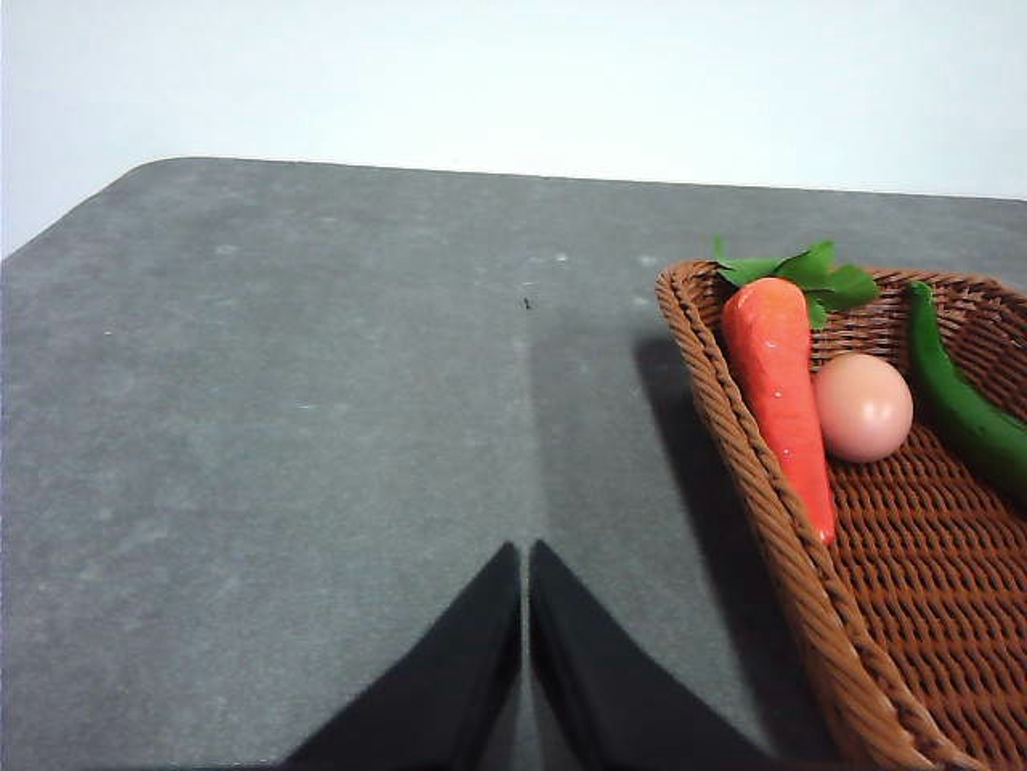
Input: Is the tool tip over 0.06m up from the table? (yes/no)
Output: yes
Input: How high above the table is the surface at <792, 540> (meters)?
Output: It's 0.063m up.
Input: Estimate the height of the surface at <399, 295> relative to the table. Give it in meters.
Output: It's 0.000m up.
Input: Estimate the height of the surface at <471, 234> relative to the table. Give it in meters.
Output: Its height is 0.000m.
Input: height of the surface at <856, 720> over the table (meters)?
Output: Its height is 0.059m.
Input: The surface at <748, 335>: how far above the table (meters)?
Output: It's 0.056m up.
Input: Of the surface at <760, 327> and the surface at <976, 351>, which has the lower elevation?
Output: It's the surface at <976, 351>.
